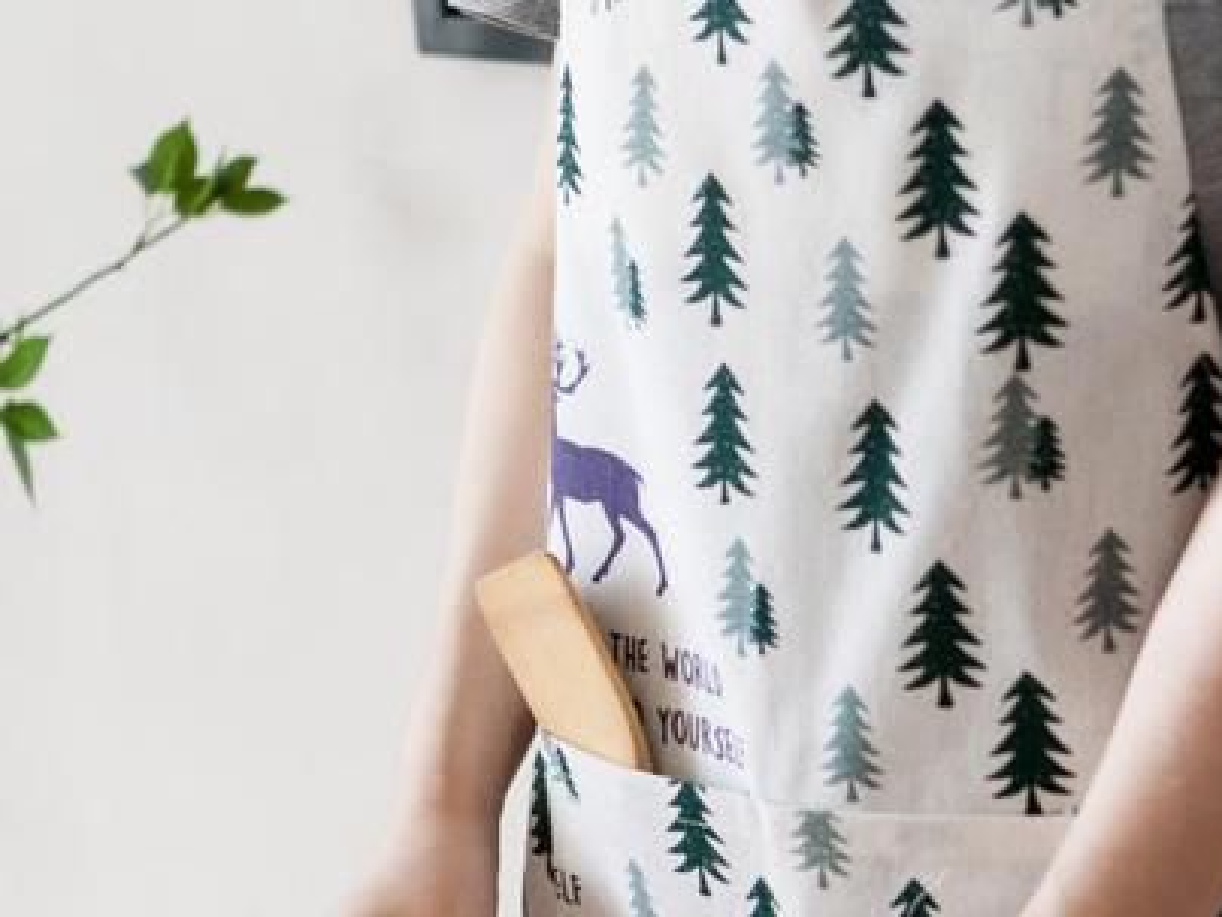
Operator: distance camera point [1057, 779]
Report lengths in centimeters.
Robot: roughly 214 centimetres
Operator: please estimate depth for the wooden spatula at [561, 658]
Report lengths in centimeters.
Robot: roughly 225 centimetres
Operator: Report the depth value at point [775, 830]. Report lengths in centimeters.
Robot: roughly 218 centimetres
